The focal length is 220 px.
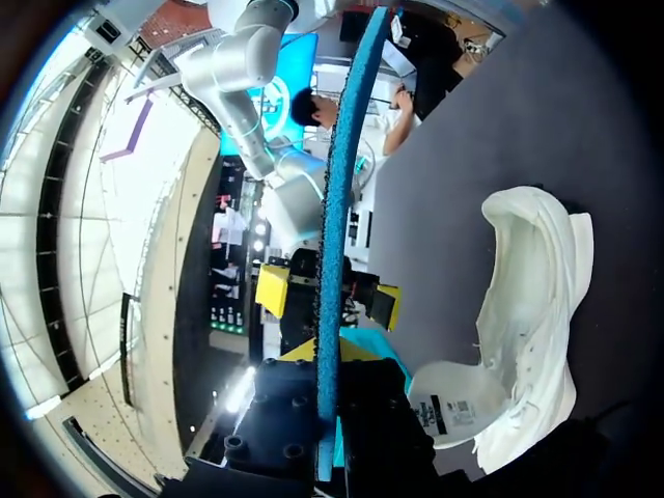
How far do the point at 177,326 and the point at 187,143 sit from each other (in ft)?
16.75

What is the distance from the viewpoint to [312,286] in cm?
20.4

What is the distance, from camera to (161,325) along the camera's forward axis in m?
4.51

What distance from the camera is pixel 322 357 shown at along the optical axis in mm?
62

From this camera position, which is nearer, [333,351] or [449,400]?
[333,351]

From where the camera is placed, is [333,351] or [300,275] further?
[300,275]

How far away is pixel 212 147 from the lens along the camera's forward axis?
524.6cm

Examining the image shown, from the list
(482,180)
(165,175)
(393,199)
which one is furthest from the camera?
(165,175)

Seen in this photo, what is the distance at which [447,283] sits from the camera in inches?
14.32

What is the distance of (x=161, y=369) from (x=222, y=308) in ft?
9.56

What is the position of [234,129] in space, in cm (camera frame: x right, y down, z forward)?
(-20.9, -27.3, 39.3)

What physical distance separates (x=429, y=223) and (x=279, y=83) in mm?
1458

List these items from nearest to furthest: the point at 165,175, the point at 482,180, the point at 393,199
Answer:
the point at 482,180 → the point at 393,199 → the point at 165,175

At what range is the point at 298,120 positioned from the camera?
1109 millimetres

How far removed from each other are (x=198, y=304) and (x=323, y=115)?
6480 millimetres

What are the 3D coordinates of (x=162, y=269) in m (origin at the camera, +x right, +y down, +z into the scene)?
(-4.595, 0.421, 4.723)

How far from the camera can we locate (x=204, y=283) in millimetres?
5871

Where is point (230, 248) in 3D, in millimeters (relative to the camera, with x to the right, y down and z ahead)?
(-3012, -162, 6188)

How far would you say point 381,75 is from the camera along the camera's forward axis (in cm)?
128.8

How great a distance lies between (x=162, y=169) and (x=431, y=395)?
628.7cm

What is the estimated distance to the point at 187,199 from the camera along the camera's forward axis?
16.331 ft

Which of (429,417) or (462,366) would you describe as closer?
(429,417)

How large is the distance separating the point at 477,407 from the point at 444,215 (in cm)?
36.6
